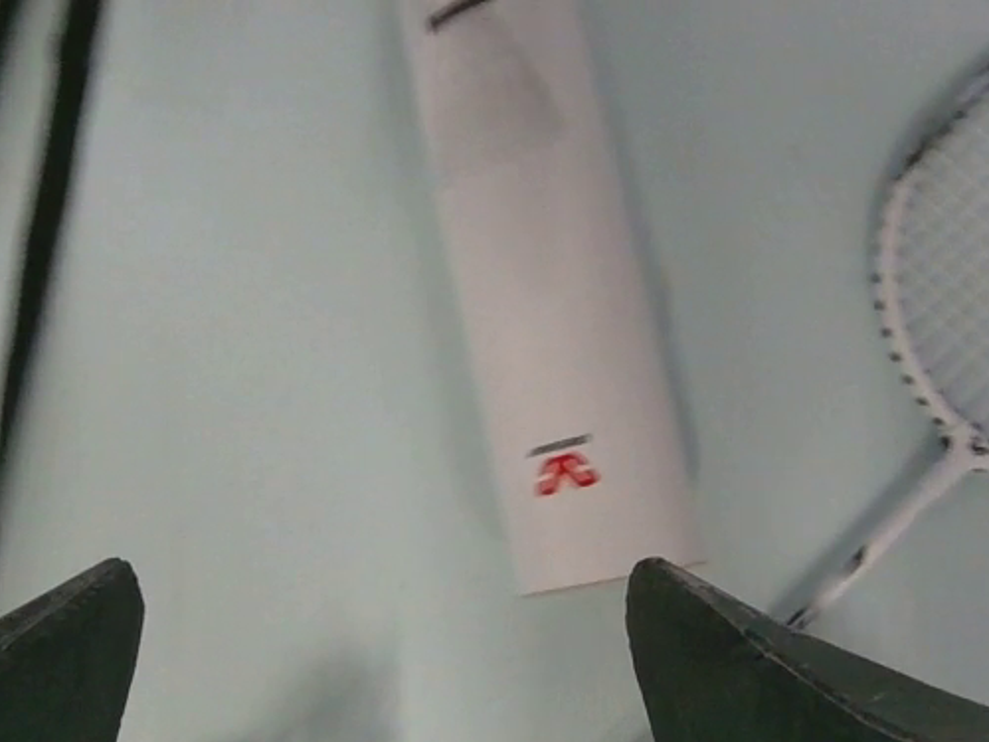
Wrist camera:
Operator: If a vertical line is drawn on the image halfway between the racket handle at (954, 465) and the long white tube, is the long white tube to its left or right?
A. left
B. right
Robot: A
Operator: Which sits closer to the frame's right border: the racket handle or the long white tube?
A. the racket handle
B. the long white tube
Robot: A
